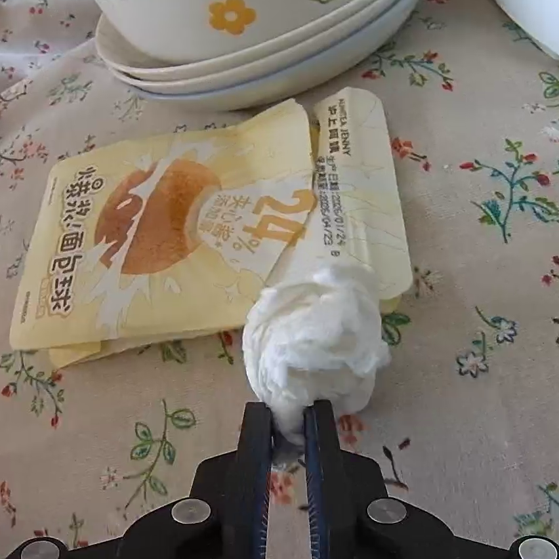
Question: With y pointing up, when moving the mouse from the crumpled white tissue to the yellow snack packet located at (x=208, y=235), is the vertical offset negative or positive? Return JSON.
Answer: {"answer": "positive"}

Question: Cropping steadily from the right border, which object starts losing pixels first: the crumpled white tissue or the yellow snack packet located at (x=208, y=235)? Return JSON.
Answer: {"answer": "the crumpled white tissue"}

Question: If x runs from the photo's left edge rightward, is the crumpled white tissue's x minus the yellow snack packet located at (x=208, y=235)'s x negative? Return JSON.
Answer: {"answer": "no"}

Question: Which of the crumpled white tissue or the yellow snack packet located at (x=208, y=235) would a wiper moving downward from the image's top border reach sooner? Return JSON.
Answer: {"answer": "the yellow snack packet"}

